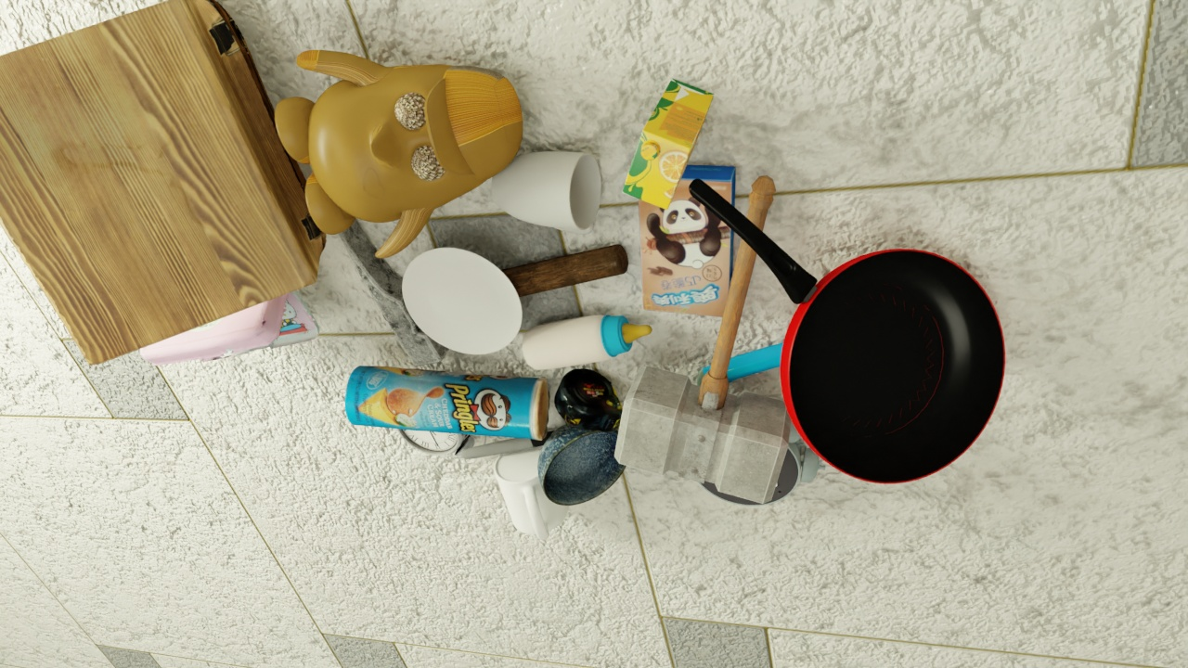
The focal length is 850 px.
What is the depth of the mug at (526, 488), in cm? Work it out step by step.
Edge pixels: (507, 454), (544, 539)
Real span across the view ≈ 11.5 cm
Span in pixels = sqrt((544 - 507)^2 + (539 - 454)^2) = 93 px
Distance = focal length * real span / span in pixels = 850 * 11.5 / 93 = 105.1 cm
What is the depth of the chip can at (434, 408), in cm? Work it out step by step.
Edge pixels: (345, 395), (549, 410)
Real span across the view ≈ 23.8 cm
Span in pixels = sqrt((549 - 345)^2 + (410 - 395)^2) = 205 px
Distance = focal length * real span / span in pixels = 850 * 23.8 / 205 = 98.7 cm
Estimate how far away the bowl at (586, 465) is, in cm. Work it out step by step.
Edge pixels: (537, 467), (624, 467)
Real span across the view ≈ 10.2 cm
Span in pixels = 624 - 537 = 87 px
Distance = focal length * real span / span in pixels = 850 * 10.2 / 87 = 99.7 cm
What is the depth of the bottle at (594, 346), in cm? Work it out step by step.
Edge pixels: (522, 351), (652, 329)
Real span across the view ≈ 14.1 cm
Span in pixels = sqrt((652 - 522)^2 + (351 - 329)^2) = 132 px
Distance = focal length * real span / span in pixels = 850 * 14.1 / 132 = 90.8 cm
